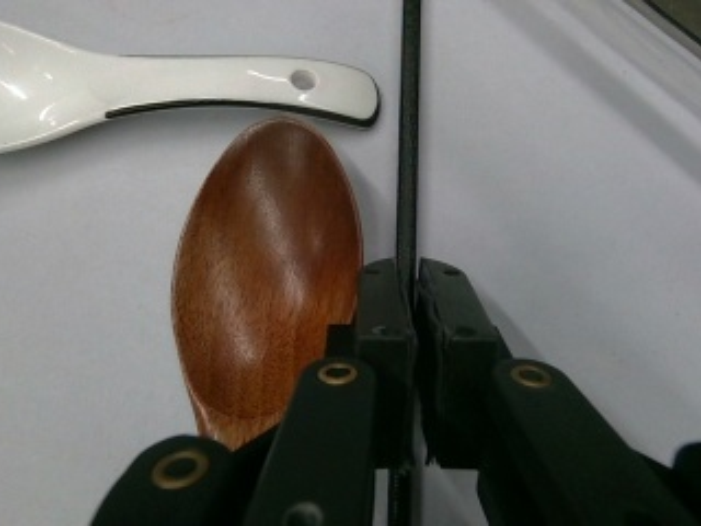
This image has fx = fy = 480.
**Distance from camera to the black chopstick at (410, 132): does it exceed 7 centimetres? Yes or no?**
yes

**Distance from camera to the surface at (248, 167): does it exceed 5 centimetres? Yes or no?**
yes

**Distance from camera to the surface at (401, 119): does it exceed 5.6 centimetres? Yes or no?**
yes

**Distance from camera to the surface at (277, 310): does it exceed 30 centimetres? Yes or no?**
no

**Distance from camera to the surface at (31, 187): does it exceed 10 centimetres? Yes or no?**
yes

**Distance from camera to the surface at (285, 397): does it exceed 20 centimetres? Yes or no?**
no

